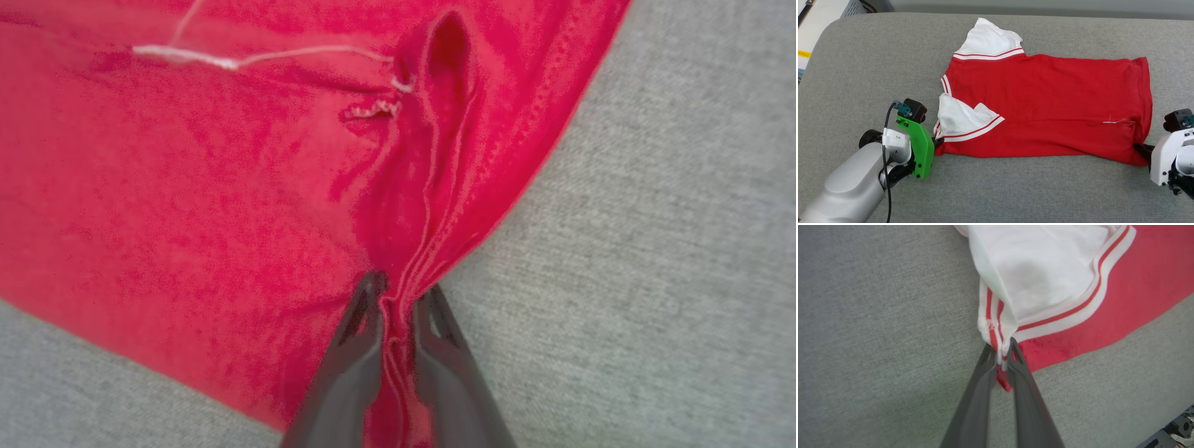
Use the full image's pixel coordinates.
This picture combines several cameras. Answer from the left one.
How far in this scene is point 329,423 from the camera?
0.06m

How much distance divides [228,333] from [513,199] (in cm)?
7.7

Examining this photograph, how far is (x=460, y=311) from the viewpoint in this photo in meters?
0.10

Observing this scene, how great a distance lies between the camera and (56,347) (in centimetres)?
10.8

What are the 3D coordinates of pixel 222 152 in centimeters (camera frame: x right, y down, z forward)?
(-4.5, -1.8, 10.2)

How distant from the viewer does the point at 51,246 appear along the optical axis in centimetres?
10.6

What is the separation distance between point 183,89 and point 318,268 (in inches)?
2.29

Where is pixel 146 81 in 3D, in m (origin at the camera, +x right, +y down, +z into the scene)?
(-0.066, -0.037, 0.104)

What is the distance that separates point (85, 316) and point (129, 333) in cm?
1.4

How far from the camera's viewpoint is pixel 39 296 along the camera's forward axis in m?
0.11

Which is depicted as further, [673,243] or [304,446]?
[673,243]

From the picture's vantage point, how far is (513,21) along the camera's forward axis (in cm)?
9.5

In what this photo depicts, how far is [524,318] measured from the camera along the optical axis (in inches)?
3.68

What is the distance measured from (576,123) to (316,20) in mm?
66

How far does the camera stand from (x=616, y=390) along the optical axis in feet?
0.30

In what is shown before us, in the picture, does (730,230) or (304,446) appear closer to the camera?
(304,446)

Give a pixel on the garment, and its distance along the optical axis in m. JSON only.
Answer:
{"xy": [184, 165], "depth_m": 0.103}
